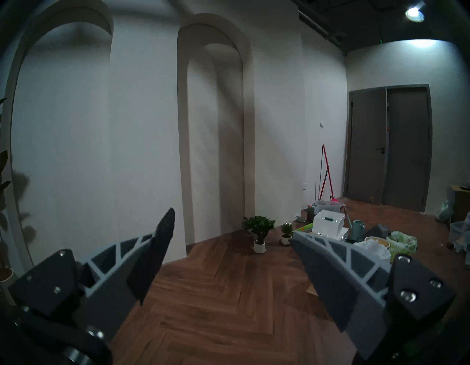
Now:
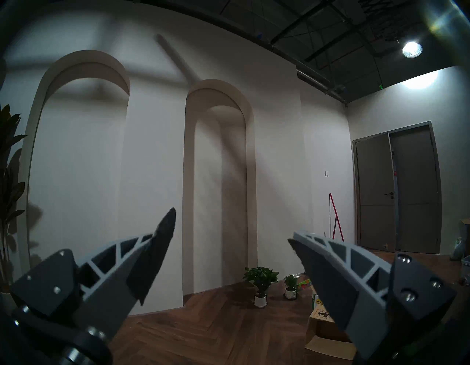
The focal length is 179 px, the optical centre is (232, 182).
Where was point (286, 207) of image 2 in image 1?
[283, 158]
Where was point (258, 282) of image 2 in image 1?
[257, 230]
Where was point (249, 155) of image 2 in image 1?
[246, 102]
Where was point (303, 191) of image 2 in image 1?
[299, 141]
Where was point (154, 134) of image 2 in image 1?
[143, 77]
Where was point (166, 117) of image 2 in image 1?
[155, 57]
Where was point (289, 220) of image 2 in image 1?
[285, 171]
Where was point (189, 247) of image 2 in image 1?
[189, 200]
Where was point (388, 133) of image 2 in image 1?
[385, 89]
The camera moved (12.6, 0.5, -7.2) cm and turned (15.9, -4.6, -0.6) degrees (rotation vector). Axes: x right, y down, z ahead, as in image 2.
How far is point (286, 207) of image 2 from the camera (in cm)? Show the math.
Same point in image 1: (283, 158)
Lens distortion: small
Corrected for the turn = (283, 158) rotated by (-15.9, 4.6, 0.6) degrees = (299, 209)
Parallax in x = 299 - 286 = 13 px
Pixels from centre = 299 - 232 = 67 px
Depth = (focal length · move right - pixels from centre · move ahead) / parallax = (179 · 12.6 - 67 · (-7.2)) / 13 = (2255.4 - (-482.4)) / 13 = 2737.8 / 13 = 210.6 cm
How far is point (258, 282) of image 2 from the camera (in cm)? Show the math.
Same point in image 1: (257, 230)
Lens distortion: small
Corrected for the turn = (257, 230) rotated by (-15.9, 4.6, 0.6) degrees = (275, 291)
Parallax in x = 275 - 258 = 17 px
Pixels from centre = 275 - 232 = 43 px
Depth = (focal length · move right - pixels from centre · move ahead) / parallax = (179 · 12.6 - 43 · (-7.2)) / 17 = (2255.4 - (-309.6)) / 17 = 2565 / 17 = 150.9 cm
